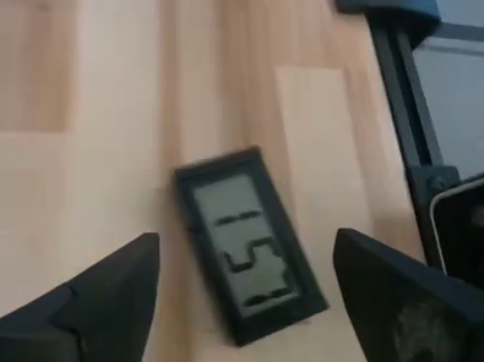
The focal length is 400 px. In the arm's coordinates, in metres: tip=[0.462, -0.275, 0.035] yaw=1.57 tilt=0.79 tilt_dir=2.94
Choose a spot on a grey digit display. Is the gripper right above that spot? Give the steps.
Grey digit display: at (249, 246)
Going straight down, the gripper lands at: (231, 266)
Error right in the image: about 0.007 m
Error up in the image: about 0.007 m
Image right, in the arm's axes = (cos(yaw), sin(yaw)) = (cos(1.57), sin(1.57)) = (0.001, 1.000)
Image up, in the arm's axes = (-sin(yaw), cos(yaw)) = (-1.000, 0.001)
Move = error right * image right + error up * image up = 0.007 * (0.001, 1.000) + 0.007 * (-1.000, 0.001) = (-0.007, 0.007) m
Goal = tip + move = (0.462, -0.275) + (-0.007, 0.007) = (0.455, -0.268) m
Length of the move = sqrt((-0.007)^2 + 0.007^2) = 0.010 m
Lined up (within 0.02 m)? 0.010 < 0.02, so yes
